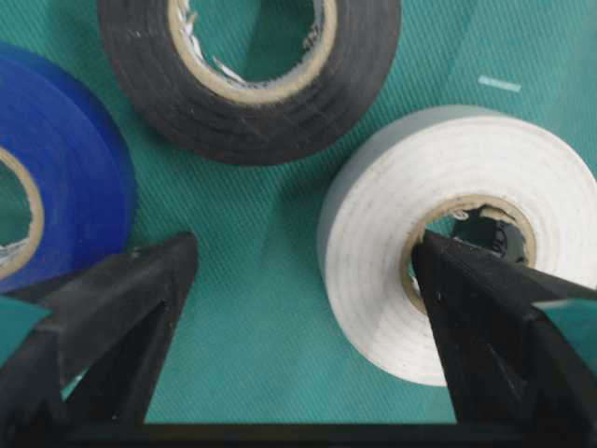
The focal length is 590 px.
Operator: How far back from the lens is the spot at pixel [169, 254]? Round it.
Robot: Approximately 14 centimetres.
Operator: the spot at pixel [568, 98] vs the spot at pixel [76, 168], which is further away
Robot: The spot at pixel [568, 98].
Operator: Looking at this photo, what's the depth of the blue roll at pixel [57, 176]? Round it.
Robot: Approximately 14 centimetres.
